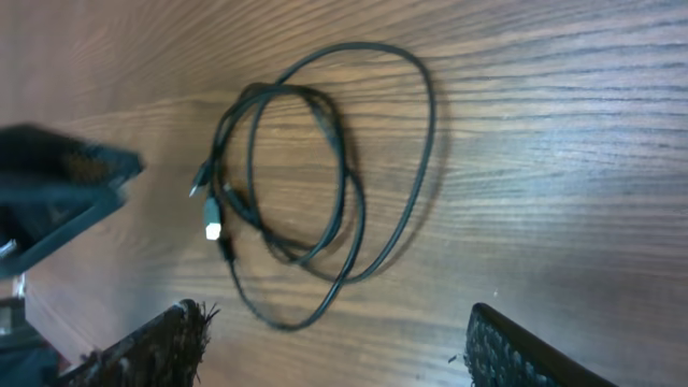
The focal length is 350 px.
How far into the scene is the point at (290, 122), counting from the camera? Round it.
I'd estimate 0.28 metres.
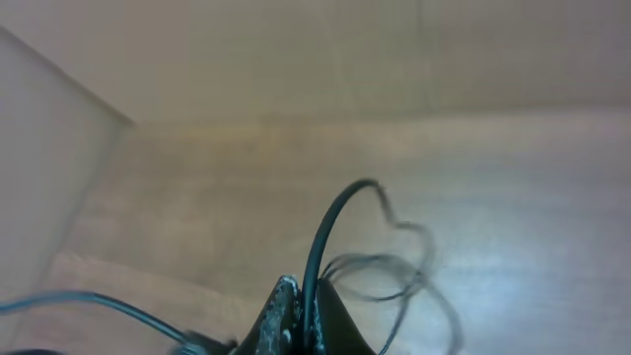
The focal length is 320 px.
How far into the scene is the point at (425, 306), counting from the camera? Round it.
I'd estimate 0.45 metres.
